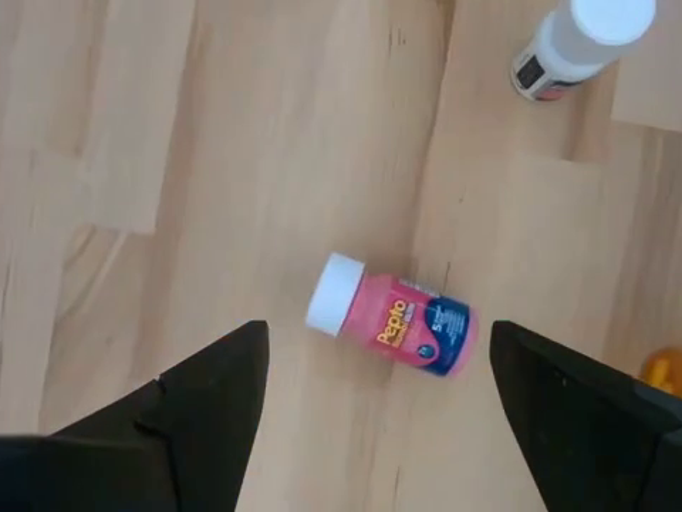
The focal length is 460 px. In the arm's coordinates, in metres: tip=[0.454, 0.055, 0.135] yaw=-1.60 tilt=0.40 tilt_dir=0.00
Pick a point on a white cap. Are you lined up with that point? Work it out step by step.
White cap: pixel (343, 270)
Going straight down, the gripper lands at: (368, 308)
Offset right in the picture ≈ -0.012 m
Offset up in the picture ≈ 0.017 m
Picture right, in the arm's axes = (cos(yaw), sin(yaw)) = (cos(-1.60), sin(-1.60)) = (-0.029, -1.000)
Picture up, in the arm's axes = (-sin(yaw), cos(yaw)) = (1.000, -0.029)
Move = offset right · picture right + offset up · picture up = -0.012 · (-0.029, -1.000) + 0.017 · (1.000, -0.029) = (0.017, 0.012) m
Target = tip + move = (0.454, 0.055) + (0.017, 0.012) = (0.471, 0.067) m
Length of the move = √(0.017² + 0.012²) = 0.021 m
Lined up (within 0.02 m)? 0.021 ≥ 0.02, so no
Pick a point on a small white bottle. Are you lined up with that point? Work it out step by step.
Small white bottle: pixel (590, 29)
Going straight down, the gripper lands at: (368, 308)
Offset right in the picture ≈ 0.085 m
Offset up in the picture ≈ 0.112 m
Picture right, in the arm's axes = (cos(yaw), sin(yaw)) = (cos(-1.60), sin(-1.60)) = (-0.029, -1.000)
Picture up, in the arm's axes = (-sin(yaw), cos(yaw)) = (1.000, -0.029)
Move = offset right · picture right + offset up · picture up = 0.085 · (-0.029, -1.000) + 0.112 · (1.000, -0.029) = (0.110, -0.088) m
Target = tip + move = (0.454, 0.055) + (0.110, -0.088) = (0.564, -0.033) m
Length of the move = √(0.110² + (-0.088)²) = 0.141 m
Lined up (within 0.02 m)? 0.141 ≥ 0.02, so no
